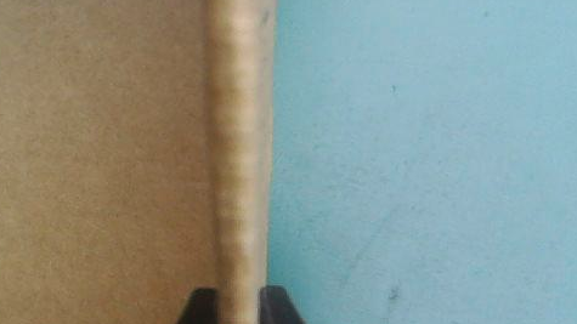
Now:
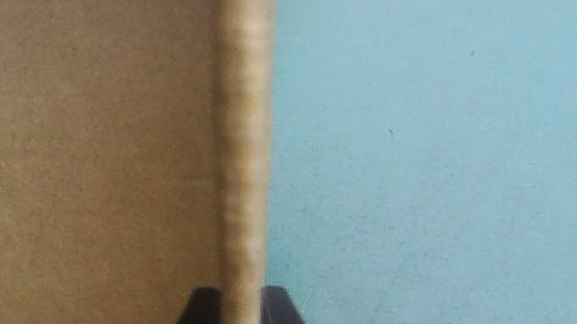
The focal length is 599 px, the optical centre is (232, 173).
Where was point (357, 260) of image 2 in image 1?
[346, 208]
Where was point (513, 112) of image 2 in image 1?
[520, 74]
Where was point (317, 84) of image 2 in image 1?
[326, 35]
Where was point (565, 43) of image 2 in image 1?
out of view
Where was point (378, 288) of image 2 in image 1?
[363, 235]
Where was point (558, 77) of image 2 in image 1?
[572, 41]
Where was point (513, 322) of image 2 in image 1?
[491, 278]
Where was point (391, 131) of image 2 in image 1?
[394, 86]
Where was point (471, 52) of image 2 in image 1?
[486, 11]
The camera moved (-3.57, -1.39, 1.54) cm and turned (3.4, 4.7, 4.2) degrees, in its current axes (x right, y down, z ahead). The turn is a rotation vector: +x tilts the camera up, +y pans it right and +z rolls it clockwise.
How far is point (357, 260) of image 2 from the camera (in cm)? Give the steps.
Match in image 1: (346, 208)
Lens distortion: small
Corrected for the turn = (346, 208) rotated by (-3.4, -4.7, -4.2) degrees = (300, 237)
Parallax in x = 300 - 357 = -57 px
Pixels from centre = 300 - 232 = 68 px
Depth = (focal length * move right - pixels from centre * move ahead) / parallax = (599 * (-3.57) - 68 * 1.54) / (-57) = (-2138.43 - 104.72) / (-57) = -2243.15 / (-57) = 39.4 cm
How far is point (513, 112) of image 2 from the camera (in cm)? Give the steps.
Match in image 1: (520, 74)
Lens distortion: small
Corrected for the turn = (520, 74) rotated by (-3.4, -4.7, -4.2) degrees = (453, 95)
Parallax in x = 453 - 513 = -60 px
Pixels from centre = 453 - 232 = 221 px
Depth = (focal length * move right - pixels from centre * move ahead) / parallax = (599 * (-3.57) - 221 * 1.54) / (-60) = (-2138.43 - 340.34) / (-60) = -2478.77 / (-60) = 41.3 cm
